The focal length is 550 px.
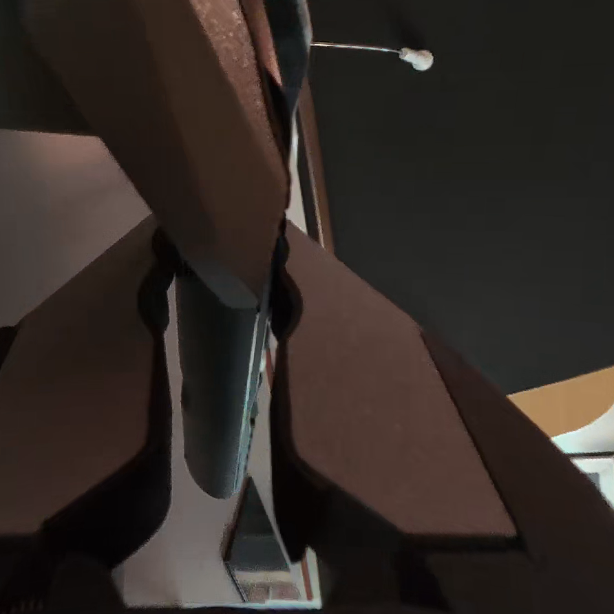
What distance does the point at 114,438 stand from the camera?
0.238 ft

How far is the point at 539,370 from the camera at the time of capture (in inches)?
15.19

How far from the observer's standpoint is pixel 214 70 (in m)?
0.058

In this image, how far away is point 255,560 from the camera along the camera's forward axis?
0.438m

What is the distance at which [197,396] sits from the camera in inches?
5.72

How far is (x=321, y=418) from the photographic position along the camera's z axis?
81mm

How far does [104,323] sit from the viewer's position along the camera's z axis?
92 millimetres

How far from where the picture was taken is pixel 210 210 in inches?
2.87

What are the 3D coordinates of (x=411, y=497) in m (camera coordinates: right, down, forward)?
(0.012, 0.023, 0.072)

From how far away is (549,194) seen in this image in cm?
35.5
